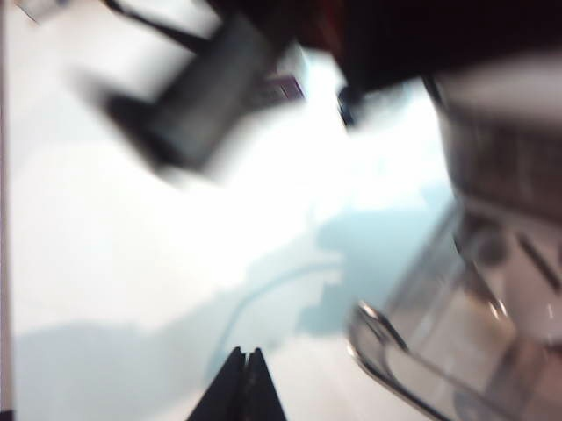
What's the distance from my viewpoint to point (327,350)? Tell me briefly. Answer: Its depth is about 8.9 inches.
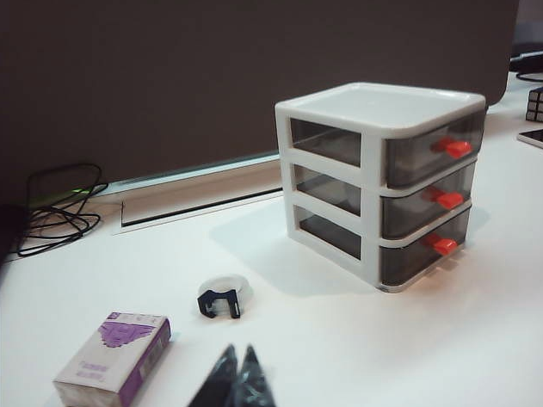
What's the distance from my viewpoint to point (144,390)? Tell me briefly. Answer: Its depth is about 11.7 inches.
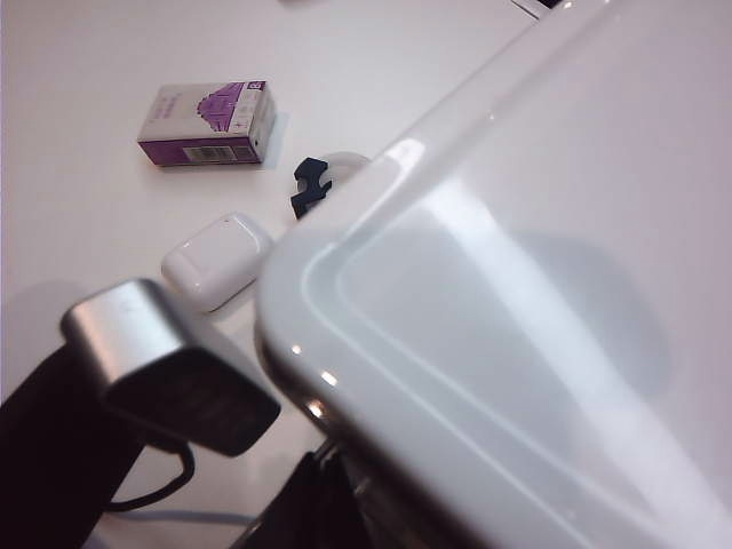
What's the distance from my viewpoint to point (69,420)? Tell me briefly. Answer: Its depth is about 4.6 inches.
